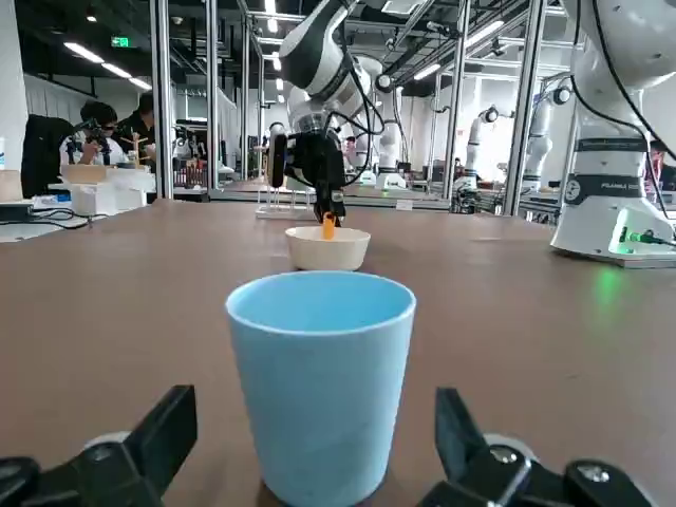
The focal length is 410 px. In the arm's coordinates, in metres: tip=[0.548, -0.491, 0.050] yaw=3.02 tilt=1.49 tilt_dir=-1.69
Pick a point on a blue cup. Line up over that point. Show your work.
Blue cup: at (322, 390)
Going straight down, the gripper lands at: (316, 451)
Offset right in the image: about 0.002 m
Offset up in the image: about -0.009 m (as if seen from straight overhead; perspective puts the point's pixel above the landing spot)
Image right, in the arm's axes = (cos(yaw), sin(yaw)) = (cos(3.02), sin(3.02)) = (-0.993, 0.121)
Image up, in the arm's axes = (-sin(yaw), cos(yaw)) = (-0.121, -0.993)
Move = offset right * image right + offset up * image up = 0.002 * (-0.993, 0.121) + (-0.009) * (-0.121, -0.993) = (-0.001, 0.009) m
Target = tip + move = (0.548, -0.491) + (-0.001, 0.009) = (0.547, -0.482) m
Distance to move = sqrt((-0.001)^2 + 0.009^2) = 0.009 m
Lined up to begin with (within 0.02 m)? 0.009 < 0.02, so yes
